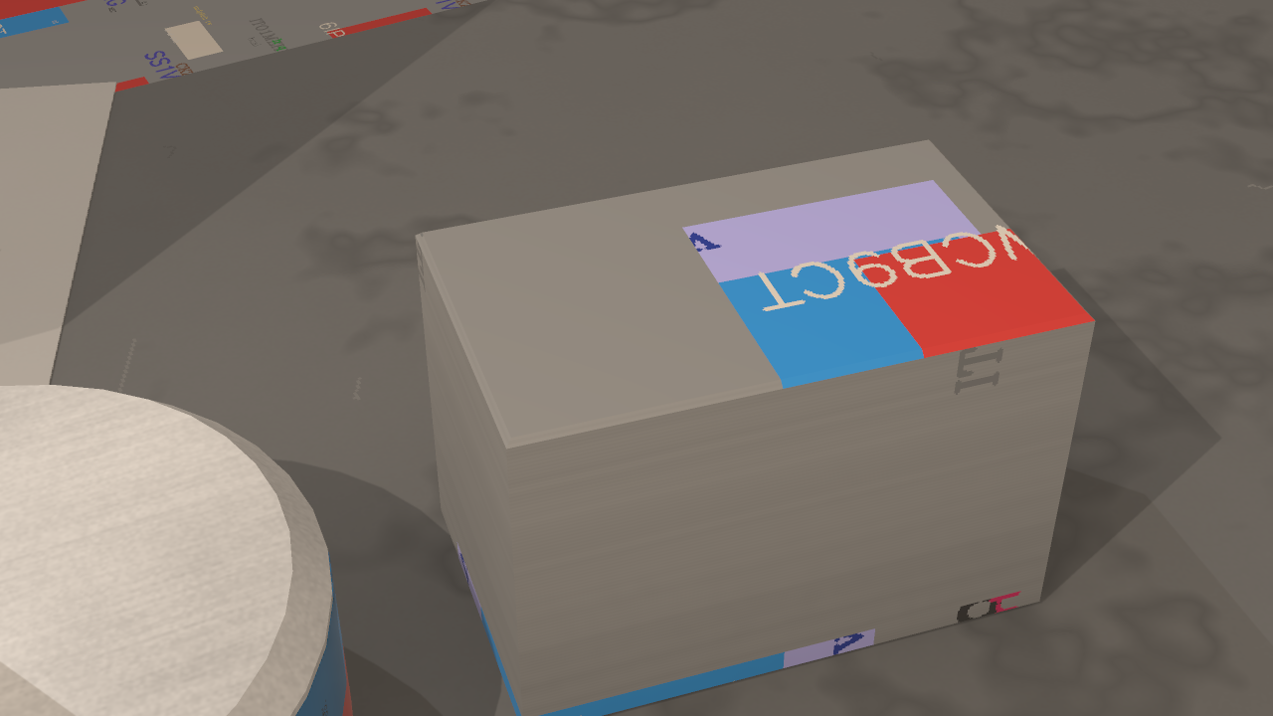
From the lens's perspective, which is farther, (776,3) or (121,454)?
(776,3)

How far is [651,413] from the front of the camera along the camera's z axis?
7.81 inches

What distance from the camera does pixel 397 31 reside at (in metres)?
0.379

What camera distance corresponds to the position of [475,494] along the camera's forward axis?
0.729 feet

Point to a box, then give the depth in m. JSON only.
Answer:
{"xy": [745, 423], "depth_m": 0.204}

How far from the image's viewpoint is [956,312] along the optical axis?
213mm

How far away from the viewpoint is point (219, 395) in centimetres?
28.0

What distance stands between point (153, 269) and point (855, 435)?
0.490 feet

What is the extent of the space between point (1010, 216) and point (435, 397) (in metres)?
0.130

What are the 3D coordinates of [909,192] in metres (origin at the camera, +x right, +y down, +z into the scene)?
(0.037, -0.022, 0.234)

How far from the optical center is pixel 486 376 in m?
0.203

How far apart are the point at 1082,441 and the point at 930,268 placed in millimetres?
65

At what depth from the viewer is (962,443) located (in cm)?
21.8

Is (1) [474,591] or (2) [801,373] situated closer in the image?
(2) [801,373]

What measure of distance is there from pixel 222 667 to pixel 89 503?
0.109 ft

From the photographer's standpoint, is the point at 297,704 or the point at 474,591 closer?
the point at 297,704

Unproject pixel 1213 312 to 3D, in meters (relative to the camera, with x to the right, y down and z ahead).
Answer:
(0.098, -0.008, 0.297)

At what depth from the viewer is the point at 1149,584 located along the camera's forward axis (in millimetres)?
246
